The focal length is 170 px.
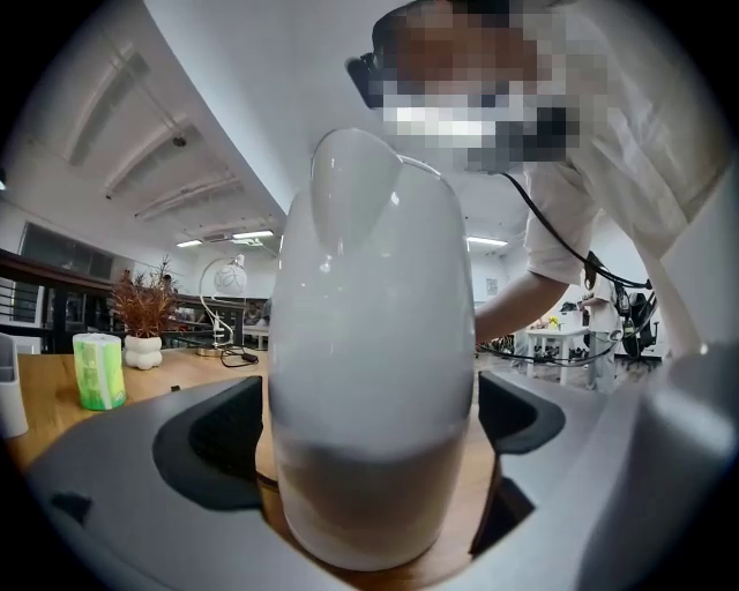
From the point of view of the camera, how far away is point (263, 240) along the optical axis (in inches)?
166.99

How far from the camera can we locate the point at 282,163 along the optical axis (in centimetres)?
182.8

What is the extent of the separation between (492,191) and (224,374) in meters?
4.680

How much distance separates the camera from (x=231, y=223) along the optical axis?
12.323 feet

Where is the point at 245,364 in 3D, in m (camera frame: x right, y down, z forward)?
(-0.415, 0.232, 0.480)

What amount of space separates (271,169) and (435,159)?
2.730 meters

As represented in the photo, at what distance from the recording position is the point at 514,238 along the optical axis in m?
4.505

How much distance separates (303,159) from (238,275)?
290.6 centimetres

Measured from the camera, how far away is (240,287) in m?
0.617

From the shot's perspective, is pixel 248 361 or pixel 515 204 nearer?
pixel 248 361

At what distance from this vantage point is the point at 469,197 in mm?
3322

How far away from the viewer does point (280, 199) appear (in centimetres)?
190.6

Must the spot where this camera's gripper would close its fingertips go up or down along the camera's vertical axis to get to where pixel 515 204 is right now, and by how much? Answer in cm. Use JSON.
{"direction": "up", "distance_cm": 223.1}

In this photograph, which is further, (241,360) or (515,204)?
(515,204)

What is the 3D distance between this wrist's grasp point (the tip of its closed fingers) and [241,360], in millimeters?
635

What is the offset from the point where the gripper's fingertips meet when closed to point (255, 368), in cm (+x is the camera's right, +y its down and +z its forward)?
(-36.7, 17.9, 35.0)

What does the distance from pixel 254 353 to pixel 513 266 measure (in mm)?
6504

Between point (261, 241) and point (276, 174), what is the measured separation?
3062mm

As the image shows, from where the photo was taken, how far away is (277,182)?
1.802 m

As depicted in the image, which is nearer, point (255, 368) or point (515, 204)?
point (255, 368)

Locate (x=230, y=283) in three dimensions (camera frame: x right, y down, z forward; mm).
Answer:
(-540, -42, 561)

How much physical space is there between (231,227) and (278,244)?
4.762 feet

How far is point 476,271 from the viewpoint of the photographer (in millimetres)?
4960

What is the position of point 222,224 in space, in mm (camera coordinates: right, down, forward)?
(-4030, -1897, 3680)
